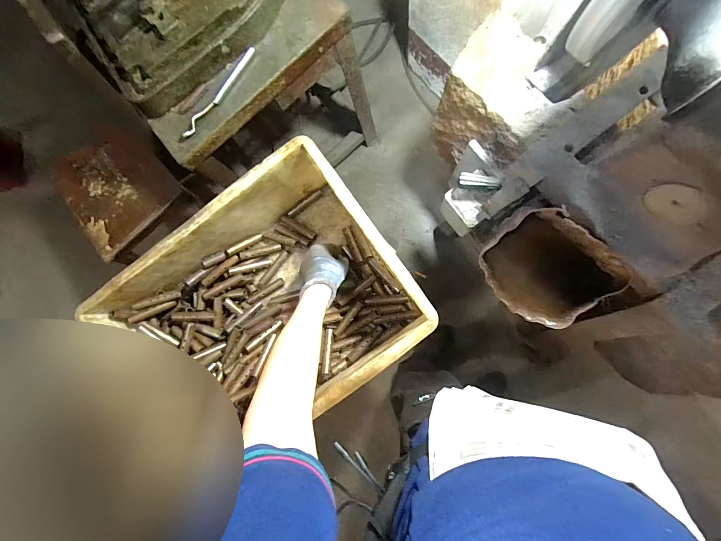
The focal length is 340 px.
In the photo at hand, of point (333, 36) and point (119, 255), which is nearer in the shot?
point (333, 36)

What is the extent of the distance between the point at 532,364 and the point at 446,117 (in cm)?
92.3

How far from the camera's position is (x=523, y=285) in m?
0.716

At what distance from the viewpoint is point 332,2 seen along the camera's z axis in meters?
0.719

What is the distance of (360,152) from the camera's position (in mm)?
1338

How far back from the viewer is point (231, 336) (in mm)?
588

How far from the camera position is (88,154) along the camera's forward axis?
1033mm

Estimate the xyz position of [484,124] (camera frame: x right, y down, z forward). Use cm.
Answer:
(25.2, -29.7, 68.6)

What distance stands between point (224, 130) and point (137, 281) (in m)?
0.397

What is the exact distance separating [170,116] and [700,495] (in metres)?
1.891

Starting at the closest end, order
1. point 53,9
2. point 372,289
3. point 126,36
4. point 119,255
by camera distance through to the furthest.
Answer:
point 372,289
point 126,36
point 53,9
point 119,255

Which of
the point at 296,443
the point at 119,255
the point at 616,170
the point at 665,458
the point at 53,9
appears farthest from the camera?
the point at 665,458

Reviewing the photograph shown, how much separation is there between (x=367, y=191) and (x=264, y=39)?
67.6cm

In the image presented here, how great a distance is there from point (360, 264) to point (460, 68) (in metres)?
0.446

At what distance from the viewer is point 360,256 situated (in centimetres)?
60.8

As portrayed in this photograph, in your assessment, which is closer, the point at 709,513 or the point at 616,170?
the point at 616,170

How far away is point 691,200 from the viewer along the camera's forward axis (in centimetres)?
41.3

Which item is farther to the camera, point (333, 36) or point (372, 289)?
point (333, 36)

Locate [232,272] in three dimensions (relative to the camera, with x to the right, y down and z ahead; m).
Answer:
(-0.235, 0.003, 0.616)

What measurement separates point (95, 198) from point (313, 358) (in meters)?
1.024

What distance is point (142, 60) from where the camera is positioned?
0.709 metres

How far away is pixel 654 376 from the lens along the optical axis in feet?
2.416

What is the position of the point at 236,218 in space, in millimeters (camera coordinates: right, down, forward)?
(-211, -88, 574)
